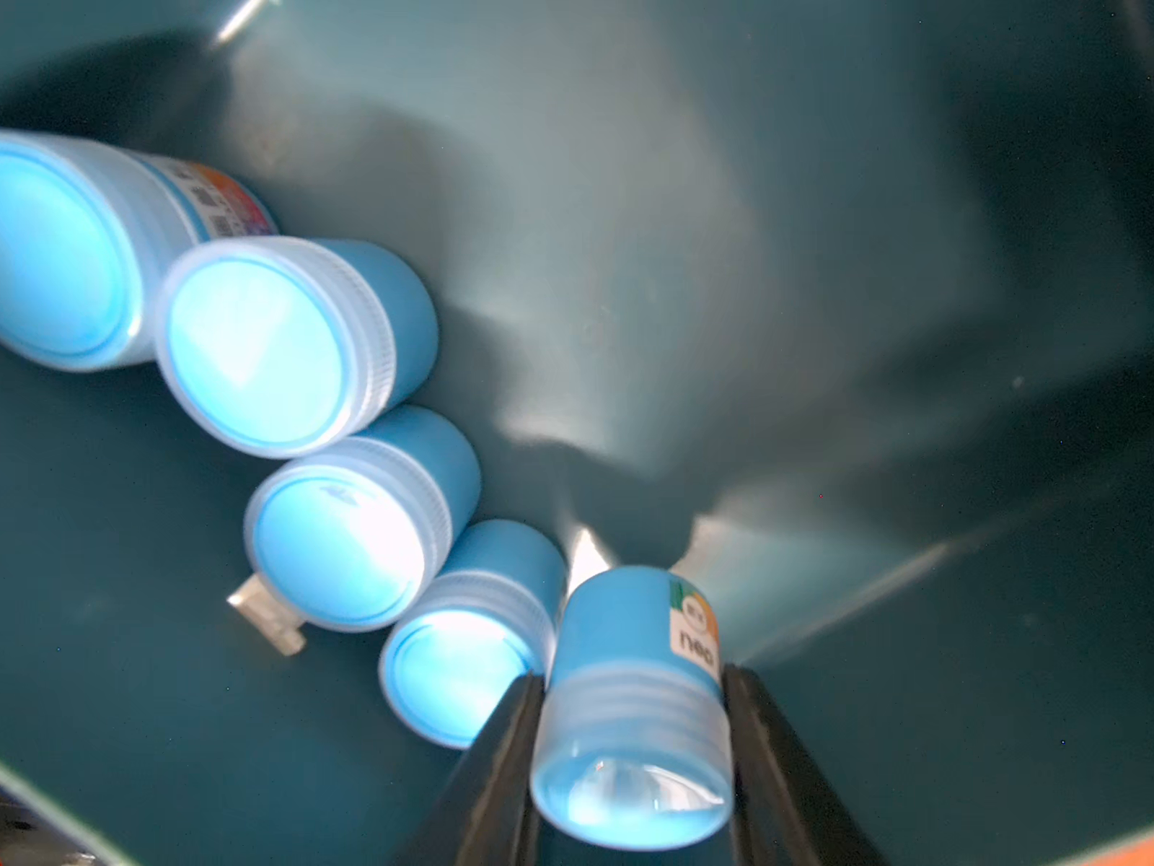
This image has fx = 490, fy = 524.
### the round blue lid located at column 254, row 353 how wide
0.032 m

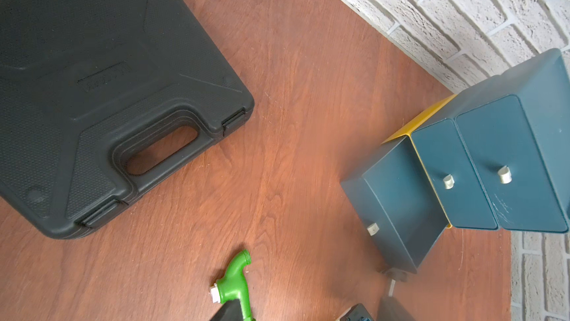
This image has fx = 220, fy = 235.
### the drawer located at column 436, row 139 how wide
0.067 m

